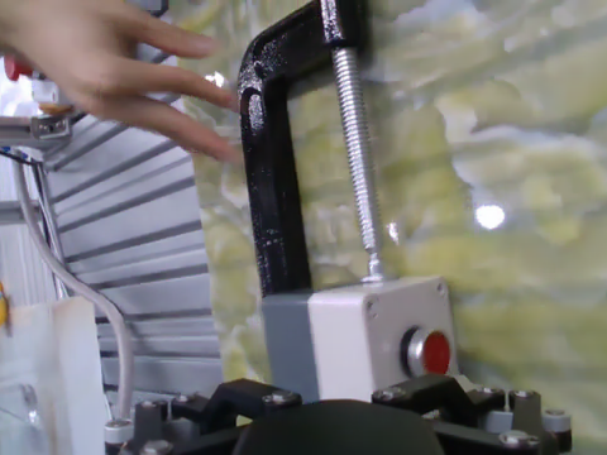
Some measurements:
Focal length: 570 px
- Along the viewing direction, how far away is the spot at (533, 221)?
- 0.276m.
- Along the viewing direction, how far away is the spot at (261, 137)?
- 0.405m.
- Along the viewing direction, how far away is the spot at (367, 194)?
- 0.327m.
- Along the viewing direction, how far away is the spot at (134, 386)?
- 0.641m.
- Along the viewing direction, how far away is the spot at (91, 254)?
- 0.697m.
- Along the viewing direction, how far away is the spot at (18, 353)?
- 1.178m.
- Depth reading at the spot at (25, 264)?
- 1.091m.
